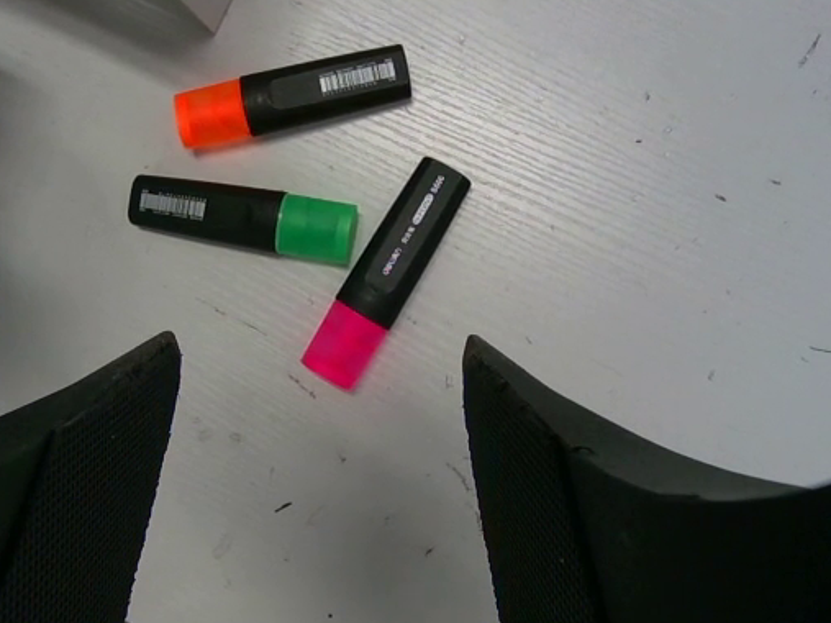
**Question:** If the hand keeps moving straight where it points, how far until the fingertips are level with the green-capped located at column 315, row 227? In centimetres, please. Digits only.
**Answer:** 10.9

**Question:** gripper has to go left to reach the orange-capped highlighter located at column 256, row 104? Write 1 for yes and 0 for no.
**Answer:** 1

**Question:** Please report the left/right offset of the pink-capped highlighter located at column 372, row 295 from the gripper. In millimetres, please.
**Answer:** 17 to the right

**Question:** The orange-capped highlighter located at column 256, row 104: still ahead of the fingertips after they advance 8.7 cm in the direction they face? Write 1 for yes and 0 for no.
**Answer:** 1

